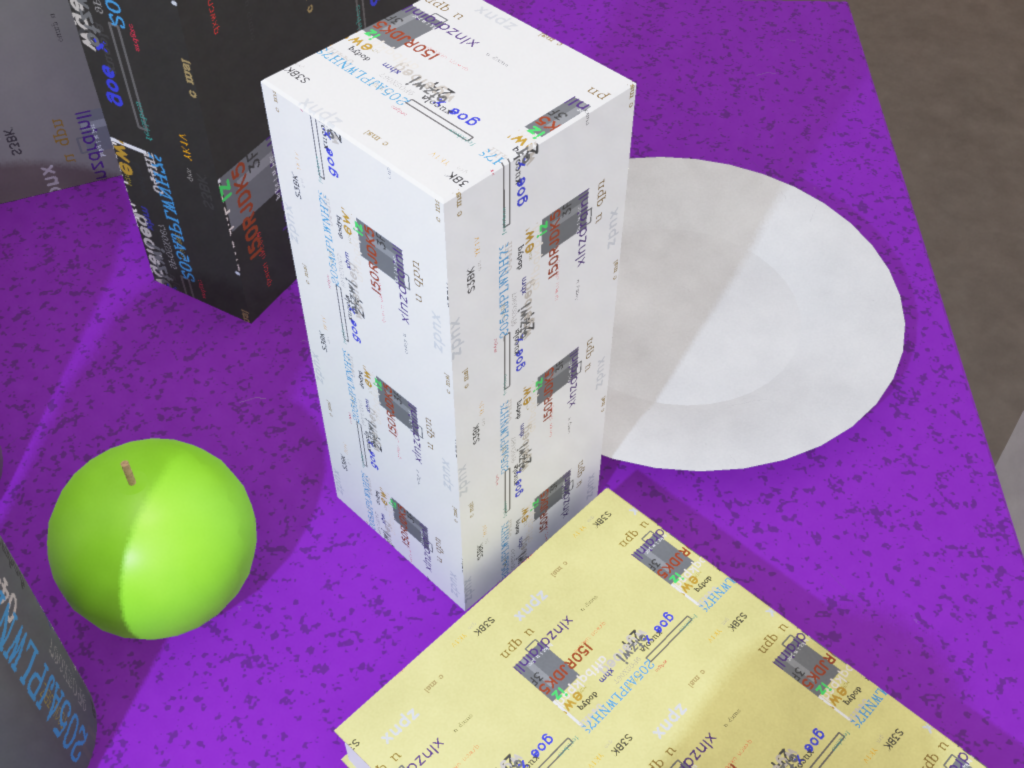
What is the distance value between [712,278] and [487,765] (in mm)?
257

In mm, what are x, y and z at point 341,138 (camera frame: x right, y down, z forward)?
(-43, -62, 299)

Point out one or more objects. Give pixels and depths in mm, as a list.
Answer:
- plate [741,320]: 513 mm

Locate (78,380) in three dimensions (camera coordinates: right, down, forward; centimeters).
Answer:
(-18.2, -0.1, 49.5)

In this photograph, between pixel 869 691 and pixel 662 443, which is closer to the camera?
pixel 869 691

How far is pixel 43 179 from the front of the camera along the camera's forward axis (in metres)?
0.569

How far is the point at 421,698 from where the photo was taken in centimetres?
37.5

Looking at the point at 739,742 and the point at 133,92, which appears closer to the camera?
the point at 739,742

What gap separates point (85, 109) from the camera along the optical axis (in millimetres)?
552

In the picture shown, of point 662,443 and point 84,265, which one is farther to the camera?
point 84,265

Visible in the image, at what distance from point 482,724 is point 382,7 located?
31.0cm

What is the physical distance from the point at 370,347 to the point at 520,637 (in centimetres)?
11.1

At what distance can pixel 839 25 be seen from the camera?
2.223 ft

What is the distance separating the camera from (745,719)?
1.215ft

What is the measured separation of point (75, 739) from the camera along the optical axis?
1.197ft

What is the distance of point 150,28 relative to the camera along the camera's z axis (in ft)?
1.364

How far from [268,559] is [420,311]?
15.8 centimetres

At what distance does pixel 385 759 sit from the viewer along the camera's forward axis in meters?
0.361
